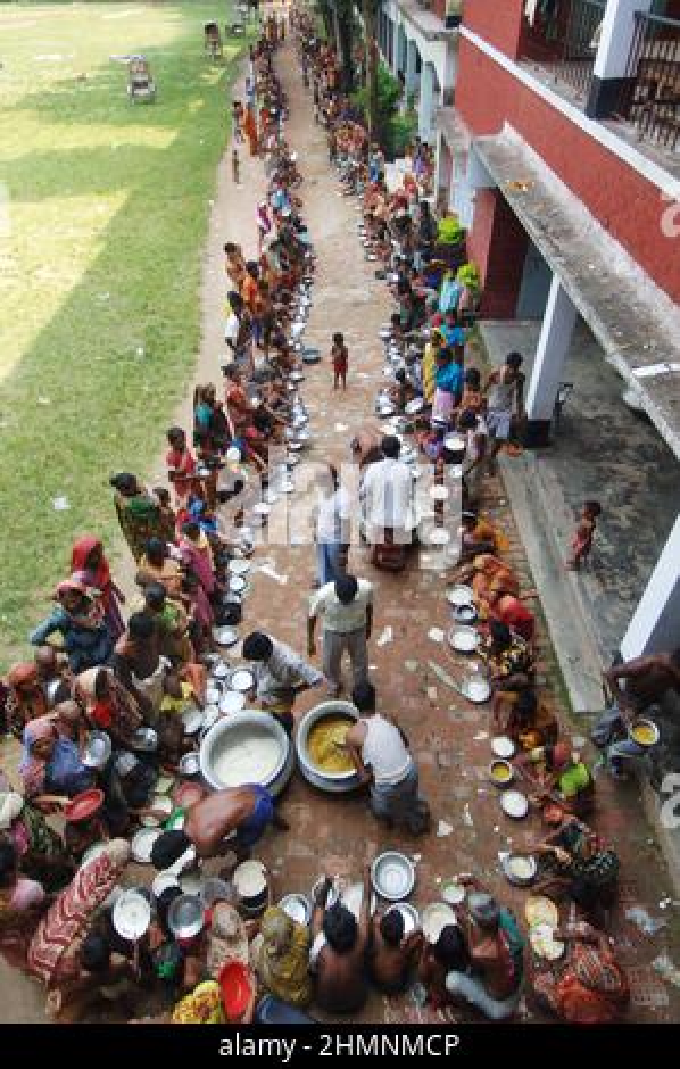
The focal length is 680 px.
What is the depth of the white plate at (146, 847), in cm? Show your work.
Edge pixels: (152, 828), (138, 863)
True size: about 29.8 cm
Size in the image = sqrt((152 - 138)^2 + (863 - 828)^2) = 38 px
Distance from the camera = focal length * true size / size in the image = 680 * 29.8 / 38 = 533.3 cm
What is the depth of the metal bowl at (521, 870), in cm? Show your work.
Edge pixels: (500, 866), (537, 866)
True size: about 28.1 cm
Size in the image = 537 - 500 = 37 px
Distance from the camera = focal length * true size / size in the image = 680 * 28.1 / 37 = 516.4 cm
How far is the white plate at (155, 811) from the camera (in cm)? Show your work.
Edge pixels: (138, 811), (172, 811)
True size: about 27.8 cm
Size in the image = 172 - 138 = 34 px
Distance from the camera = focal length * true size / size in the image = 680 * 27.8 / 34 = 556.0 cm
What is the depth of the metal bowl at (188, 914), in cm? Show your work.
Edge pixels: (186, 893), (186, 940)
True size: about 32.3 cm
Size in the image = 940 - 893 = 47 px
Distance from the camera = focal length * true size / size in the image = 680 * 32.3 / 47 = 467.3 cm
